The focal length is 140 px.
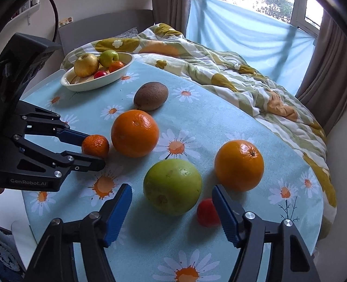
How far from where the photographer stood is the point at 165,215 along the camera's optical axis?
13.3cm

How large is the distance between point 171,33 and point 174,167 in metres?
1.147

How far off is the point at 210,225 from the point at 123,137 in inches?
4.91

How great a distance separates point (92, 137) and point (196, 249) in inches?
6.62

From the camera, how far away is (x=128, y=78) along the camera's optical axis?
0.304 metres

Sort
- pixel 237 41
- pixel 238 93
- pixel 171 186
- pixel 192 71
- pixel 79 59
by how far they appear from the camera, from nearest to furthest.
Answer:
1. pixel 171 186
2. pixel 79 59
3. pixel 238 93
4. pixel 192 71
5. pixel 237 41

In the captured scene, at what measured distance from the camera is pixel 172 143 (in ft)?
0.629

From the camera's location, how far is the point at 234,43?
42.88 inches

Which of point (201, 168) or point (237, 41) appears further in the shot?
point (237, 41)

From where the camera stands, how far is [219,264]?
3.89 inches

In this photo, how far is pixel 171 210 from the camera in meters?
0.108

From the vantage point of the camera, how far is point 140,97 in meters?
0.207

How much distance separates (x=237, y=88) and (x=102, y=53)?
65.8cm

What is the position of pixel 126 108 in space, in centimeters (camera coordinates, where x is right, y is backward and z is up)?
(-8.0, -23.3, 5.7)

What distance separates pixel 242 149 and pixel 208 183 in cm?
5.6

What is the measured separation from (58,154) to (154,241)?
127 mm

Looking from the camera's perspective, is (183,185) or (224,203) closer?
(224,203)

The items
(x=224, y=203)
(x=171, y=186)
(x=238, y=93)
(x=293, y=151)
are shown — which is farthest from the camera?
(x=238, y=93)

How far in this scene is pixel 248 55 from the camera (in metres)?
1.076

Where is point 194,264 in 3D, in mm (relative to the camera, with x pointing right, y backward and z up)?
(22, -100, -120)

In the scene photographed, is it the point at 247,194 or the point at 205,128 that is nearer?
the point at 247,194

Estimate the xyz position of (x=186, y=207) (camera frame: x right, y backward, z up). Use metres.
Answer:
(0.010, -0.108, -0.054)

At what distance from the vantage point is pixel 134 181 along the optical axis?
0.155m
